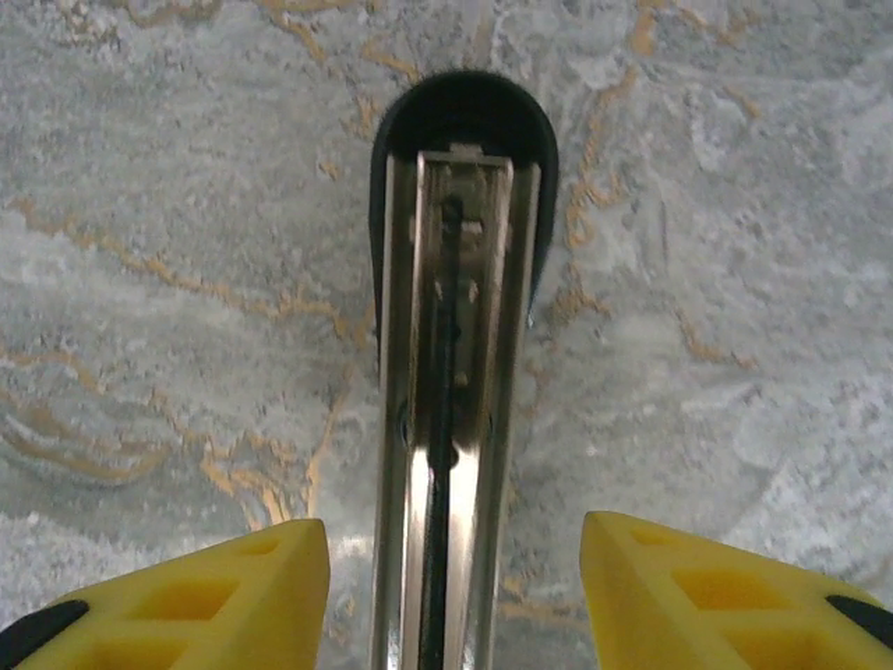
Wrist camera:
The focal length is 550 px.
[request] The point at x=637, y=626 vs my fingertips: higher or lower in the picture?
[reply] In the picture, the point at x=637, y=626 appears lower than the fingertips.
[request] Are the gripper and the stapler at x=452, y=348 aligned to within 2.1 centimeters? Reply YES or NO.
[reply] NO
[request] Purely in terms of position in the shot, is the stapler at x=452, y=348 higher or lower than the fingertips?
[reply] The stapler at x=452, y=348 is higher in the shot.
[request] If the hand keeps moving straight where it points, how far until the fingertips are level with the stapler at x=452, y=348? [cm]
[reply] Ignoring sideways offset, the stapler at x=452, y=348 is ahead of the fingertips along the gripper's pointing direction by 0.9 centimeters.
